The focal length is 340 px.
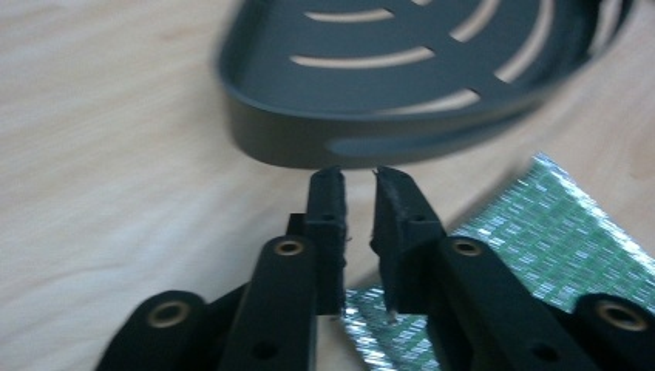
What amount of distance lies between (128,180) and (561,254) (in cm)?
20.2

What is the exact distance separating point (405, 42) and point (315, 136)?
115 millimetres

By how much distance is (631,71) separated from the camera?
0.224 meters

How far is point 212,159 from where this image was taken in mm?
158

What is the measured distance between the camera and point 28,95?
163 mm

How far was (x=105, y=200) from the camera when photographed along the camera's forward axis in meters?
0.143

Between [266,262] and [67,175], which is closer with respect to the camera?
[266,262]

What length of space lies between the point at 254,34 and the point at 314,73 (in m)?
0.040

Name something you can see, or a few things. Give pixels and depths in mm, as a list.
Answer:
- sheet (543,224): 161 mm

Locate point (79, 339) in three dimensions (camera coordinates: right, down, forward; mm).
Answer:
(-89, 56, 119)

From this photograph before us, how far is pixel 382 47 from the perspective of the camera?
0.205 meters

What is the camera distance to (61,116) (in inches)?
6.27

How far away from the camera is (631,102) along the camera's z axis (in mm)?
210

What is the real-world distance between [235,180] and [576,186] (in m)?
0.176

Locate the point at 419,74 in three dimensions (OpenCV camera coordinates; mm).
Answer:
(55, -65, 198)

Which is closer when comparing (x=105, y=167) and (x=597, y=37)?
(x=105, y=167)

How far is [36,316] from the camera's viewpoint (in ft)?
0.398
